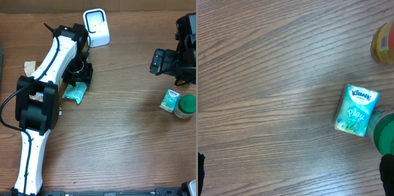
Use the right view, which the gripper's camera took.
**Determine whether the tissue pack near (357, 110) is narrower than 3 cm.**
No.

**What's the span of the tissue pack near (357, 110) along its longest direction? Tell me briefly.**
In real life, the tissue pack near (357, 110) is about 7.5 cm long.

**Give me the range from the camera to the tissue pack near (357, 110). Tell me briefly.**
The estimated depth of the tissue pack near (357, 110) from the camera is 26.8 cm.

